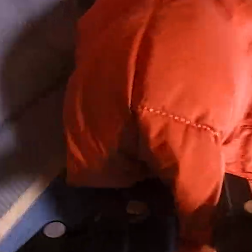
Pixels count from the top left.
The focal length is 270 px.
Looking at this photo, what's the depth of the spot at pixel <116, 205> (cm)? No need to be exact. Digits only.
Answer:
9
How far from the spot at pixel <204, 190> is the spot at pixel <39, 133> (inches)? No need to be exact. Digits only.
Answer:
3
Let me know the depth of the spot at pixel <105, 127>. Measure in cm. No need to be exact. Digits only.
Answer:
10
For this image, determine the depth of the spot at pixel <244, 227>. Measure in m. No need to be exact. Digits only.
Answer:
0.07
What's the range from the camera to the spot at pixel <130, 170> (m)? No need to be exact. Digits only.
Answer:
0.11
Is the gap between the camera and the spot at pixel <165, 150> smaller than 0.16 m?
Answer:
Yes
